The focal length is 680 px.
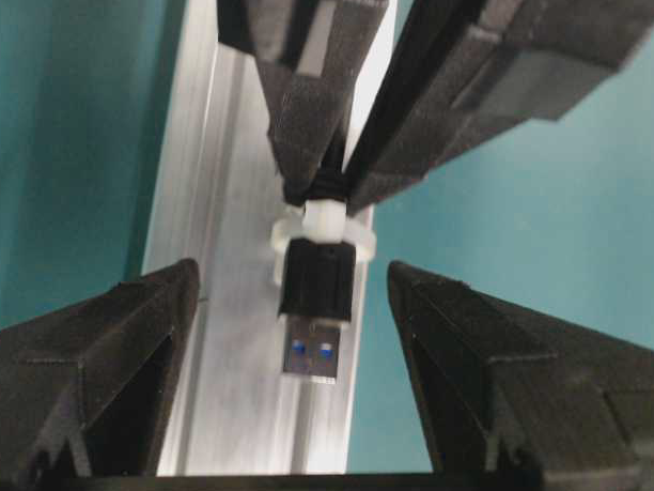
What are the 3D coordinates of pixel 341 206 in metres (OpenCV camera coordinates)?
(0.003, -0.008, 0.145)

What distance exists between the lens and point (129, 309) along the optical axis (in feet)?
0.358

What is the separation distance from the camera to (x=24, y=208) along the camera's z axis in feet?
0.641

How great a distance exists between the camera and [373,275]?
20.8cm

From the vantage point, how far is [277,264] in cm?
17.7

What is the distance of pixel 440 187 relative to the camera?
0.707ft

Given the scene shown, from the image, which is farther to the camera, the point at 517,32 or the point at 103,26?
the point at 103,26

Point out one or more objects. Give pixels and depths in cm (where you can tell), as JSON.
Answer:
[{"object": "silver rail", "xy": [231, 343], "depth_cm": 17.5}, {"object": "whitish ring", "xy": [321, 229]}]

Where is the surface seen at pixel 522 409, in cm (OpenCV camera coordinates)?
(2.2, 1.8, 7.7)

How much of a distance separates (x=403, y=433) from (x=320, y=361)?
73 mm

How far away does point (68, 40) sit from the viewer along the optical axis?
8.13 inches

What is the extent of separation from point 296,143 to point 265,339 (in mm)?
63

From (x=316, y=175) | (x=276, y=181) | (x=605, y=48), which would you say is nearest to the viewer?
(x=605, y=48)

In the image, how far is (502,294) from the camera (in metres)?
0.213

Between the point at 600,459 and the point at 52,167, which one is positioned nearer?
the point at 600,459

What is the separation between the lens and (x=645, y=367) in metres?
0.084

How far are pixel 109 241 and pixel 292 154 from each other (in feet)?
0.280

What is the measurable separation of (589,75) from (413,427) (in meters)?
0.130
